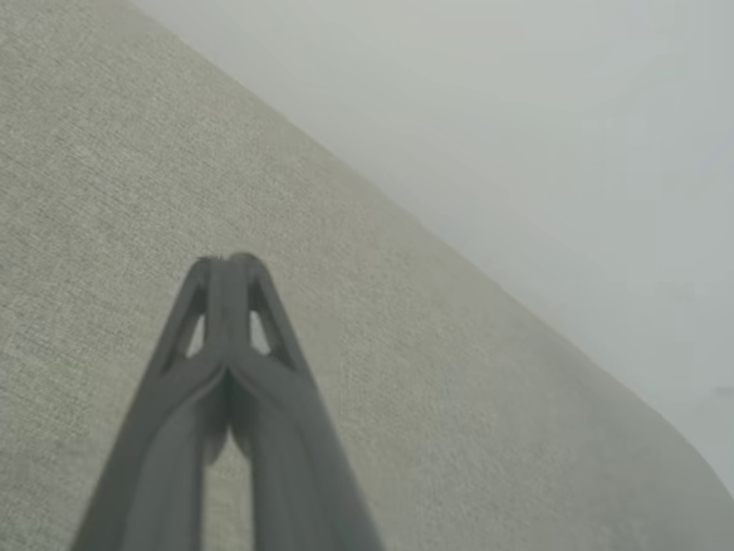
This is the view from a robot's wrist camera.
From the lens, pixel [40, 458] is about 0.179 meters away.
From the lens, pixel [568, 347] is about 0.566 meters away.
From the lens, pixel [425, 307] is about 0.413 meters away.
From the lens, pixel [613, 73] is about 0.625 meters away.
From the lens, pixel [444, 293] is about 0.447 meters away.
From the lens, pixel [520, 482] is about 0.371 meters away.
